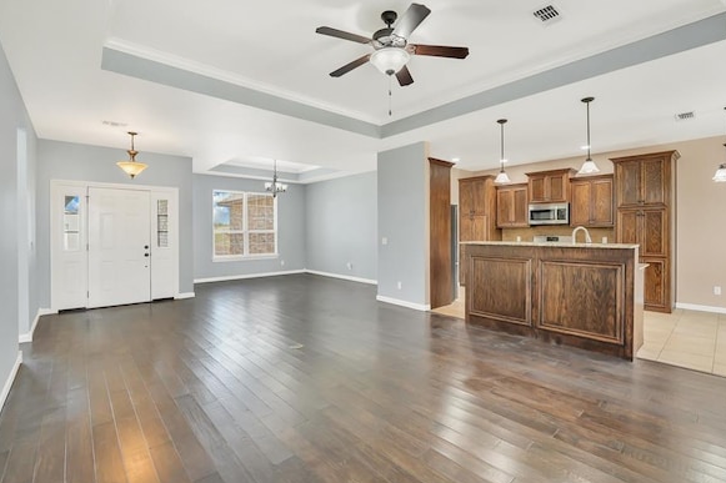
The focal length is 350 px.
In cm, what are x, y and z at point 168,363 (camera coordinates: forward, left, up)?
(360, 195, -122)

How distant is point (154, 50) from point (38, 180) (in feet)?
12.9

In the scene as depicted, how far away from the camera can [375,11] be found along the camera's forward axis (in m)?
2.82

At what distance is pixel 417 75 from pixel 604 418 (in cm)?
363

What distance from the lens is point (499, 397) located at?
9.18 feet

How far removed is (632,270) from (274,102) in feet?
14.5

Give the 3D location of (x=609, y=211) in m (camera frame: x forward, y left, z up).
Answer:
(6.44, -4.60, 0.56)

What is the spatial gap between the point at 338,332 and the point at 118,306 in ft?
14.1

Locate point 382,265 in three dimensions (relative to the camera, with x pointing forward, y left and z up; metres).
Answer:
(6.59, -0.38, -0.44)

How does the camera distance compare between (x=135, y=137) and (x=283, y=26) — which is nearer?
(x=283, y=26)

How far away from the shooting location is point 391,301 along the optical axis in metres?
6.43

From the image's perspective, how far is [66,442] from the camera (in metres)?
2.30

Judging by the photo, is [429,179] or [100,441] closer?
[100,441]

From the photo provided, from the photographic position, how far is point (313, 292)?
769 cm

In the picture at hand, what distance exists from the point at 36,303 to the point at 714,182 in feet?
34.5

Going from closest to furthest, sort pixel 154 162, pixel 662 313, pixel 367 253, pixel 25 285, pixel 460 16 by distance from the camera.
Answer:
pixel 460 16, pixel 25 285, pixel 662 313, pixel 154 162, pixel 367 253

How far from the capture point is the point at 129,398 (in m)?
2.88

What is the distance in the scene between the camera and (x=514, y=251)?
4.51m

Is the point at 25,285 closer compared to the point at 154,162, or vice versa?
the point at 25,285

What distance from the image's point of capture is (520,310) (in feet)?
14.6

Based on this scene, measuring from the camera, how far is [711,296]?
5533 mm

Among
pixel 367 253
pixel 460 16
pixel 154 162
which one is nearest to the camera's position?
pixel 460 16

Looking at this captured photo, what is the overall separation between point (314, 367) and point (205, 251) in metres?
6.92
